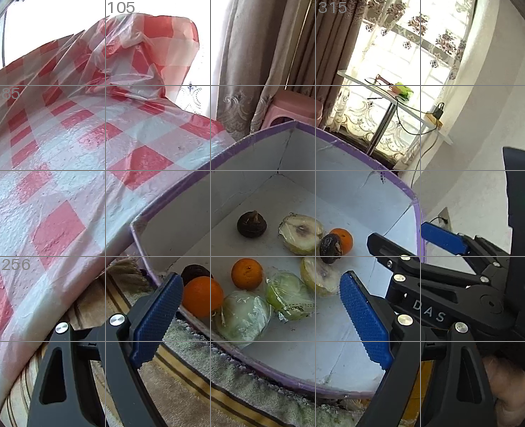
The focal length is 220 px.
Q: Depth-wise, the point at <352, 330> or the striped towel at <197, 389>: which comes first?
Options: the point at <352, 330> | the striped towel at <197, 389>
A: the striped towel at <197, 389>
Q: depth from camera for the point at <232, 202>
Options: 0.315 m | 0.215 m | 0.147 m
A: 0.315 m
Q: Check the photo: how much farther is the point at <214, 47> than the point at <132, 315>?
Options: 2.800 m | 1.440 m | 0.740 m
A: 0.740 m
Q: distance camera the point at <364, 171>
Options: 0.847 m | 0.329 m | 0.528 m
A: 0.329 m
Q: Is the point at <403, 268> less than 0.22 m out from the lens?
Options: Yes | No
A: Yes
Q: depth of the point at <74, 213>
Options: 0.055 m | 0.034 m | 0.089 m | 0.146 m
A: 0.146 m
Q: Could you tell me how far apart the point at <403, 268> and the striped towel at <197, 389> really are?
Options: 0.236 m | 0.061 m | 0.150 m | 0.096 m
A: 0.150 m
